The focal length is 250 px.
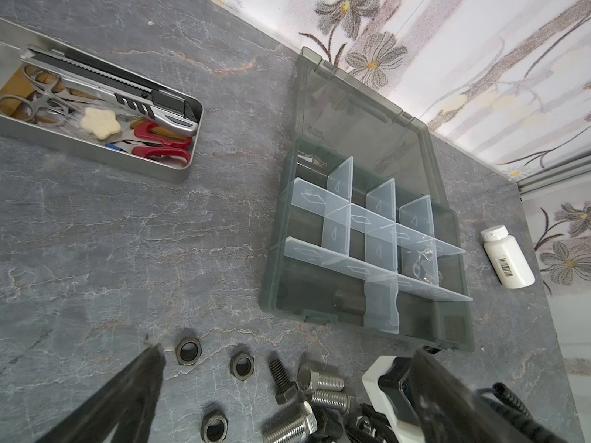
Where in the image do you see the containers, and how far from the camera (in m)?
(419, 261), 0.359 m

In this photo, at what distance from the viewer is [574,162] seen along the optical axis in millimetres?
653

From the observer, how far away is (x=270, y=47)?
387 millimetres

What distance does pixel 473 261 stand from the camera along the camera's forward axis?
48.4cm

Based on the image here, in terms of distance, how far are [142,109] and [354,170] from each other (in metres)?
0.26

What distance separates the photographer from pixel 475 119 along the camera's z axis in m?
0.57

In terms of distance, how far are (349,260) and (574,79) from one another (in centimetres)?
58.6

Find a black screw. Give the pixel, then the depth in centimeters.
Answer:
(282, 378), 24.2 centimeters

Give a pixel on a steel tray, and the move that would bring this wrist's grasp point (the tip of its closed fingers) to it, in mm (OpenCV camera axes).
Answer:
(77, 148), offset (-191, -111, 115)

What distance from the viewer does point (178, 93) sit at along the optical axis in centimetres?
25.8

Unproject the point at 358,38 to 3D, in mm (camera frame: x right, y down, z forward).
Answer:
(108, -298, 435)

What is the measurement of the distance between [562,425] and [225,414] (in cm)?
61.9

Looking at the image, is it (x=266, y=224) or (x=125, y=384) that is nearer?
(x=125, y=384)

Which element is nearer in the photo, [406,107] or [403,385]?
[403,385]

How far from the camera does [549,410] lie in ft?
1.52

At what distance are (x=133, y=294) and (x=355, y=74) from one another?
506 millimetres

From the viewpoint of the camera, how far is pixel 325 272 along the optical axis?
315mm

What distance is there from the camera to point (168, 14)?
31.4cm

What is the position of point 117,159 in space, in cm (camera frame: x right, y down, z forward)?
(-16.7, -5.4, 22.2)

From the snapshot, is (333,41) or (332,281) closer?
(332,281)
